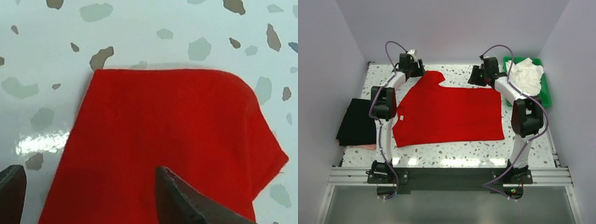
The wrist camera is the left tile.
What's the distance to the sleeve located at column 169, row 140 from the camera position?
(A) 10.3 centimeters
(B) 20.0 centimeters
(B)
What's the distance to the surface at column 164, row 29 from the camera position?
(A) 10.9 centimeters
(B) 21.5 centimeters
(B)
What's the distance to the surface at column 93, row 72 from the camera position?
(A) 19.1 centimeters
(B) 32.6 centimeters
(A)
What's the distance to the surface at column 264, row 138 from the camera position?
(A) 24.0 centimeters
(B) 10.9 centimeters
(A)
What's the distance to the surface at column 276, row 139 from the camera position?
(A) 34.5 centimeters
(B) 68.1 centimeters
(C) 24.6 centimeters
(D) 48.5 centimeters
(C)
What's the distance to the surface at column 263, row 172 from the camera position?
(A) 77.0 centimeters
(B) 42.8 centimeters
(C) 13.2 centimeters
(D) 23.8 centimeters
(D)
